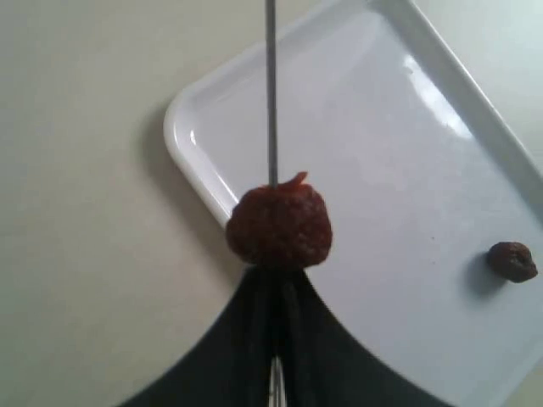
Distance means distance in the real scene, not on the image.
[request] If I drew a straight line from the spot at (29,63) to the spot at (323,227), how long would it be? No need to be exact.
[reply] 21 cm
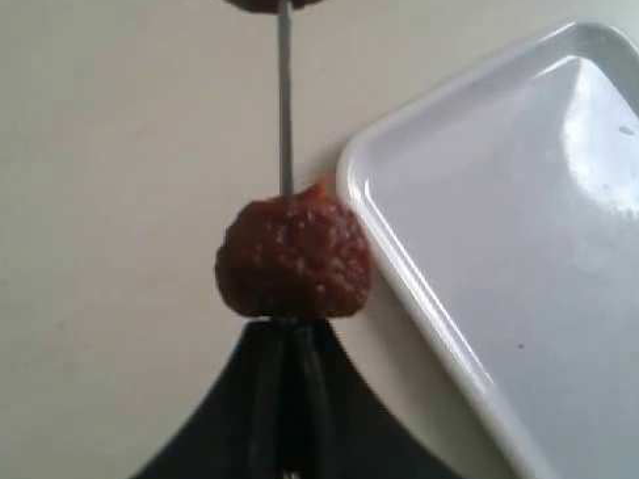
[request] If I drew a straight line from the spot at (121,190) to the spot at (54,236), how long would it be? No need to be exact.
[reply] 3 cm
